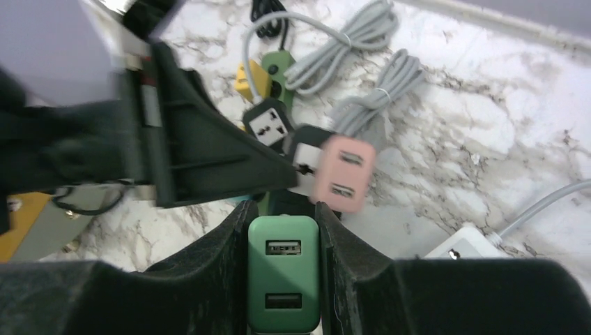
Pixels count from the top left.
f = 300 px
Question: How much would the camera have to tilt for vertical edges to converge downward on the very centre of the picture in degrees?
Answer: 28

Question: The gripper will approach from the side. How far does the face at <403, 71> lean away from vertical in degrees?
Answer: 78

